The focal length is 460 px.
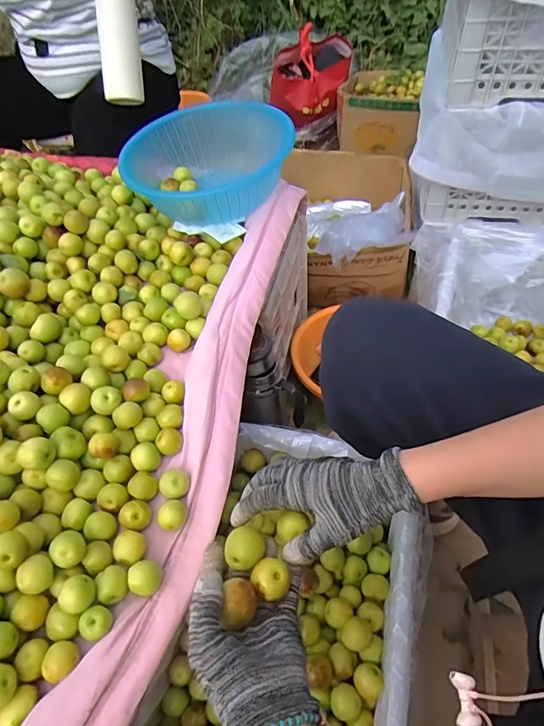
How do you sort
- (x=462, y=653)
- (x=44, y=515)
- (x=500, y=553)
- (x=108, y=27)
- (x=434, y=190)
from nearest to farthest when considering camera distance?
1. (x=500, y=553)
2. (x=44, y=515)
3. (x=462, y=653)
4. (x=108, y=27)
5. (x=434, y=190)

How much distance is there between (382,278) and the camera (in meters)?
1.072

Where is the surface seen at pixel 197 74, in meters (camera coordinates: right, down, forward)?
(-0.333, -1.292, 2.050)

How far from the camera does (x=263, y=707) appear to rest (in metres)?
0.286

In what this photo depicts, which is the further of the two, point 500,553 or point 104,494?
point 104,494

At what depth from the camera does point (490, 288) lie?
3.388 ft

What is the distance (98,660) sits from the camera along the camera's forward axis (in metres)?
0.396

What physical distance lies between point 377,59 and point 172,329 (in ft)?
6.026

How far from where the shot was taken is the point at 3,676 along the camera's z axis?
1.221 feet

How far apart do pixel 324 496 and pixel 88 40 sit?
1214mm

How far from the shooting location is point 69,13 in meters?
1.039

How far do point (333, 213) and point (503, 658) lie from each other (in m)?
1.048

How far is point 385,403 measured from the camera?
45.7 cm

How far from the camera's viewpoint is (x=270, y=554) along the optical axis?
40.6 centimetres

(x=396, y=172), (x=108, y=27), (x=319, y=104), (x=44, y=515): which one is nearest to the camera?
(x=44, y=515)

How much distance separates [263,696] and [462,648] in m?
0.554

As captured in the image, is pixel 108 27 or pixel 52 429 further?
pixel 108 27

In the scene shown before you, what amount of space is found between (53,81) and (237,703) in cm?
137.4

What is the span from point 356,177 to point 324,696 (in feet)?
3.976

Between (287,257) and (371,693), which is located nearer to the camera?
(371,693)

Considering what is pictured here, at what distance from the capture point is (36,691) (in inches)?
15.45

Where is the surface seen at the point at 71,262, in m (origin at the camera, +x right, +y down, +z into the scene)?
(-0.300, -0.150, 0.686)

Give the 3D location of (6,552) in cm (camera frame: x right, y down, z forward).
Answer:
(-23.6, 16.8, 40.6)
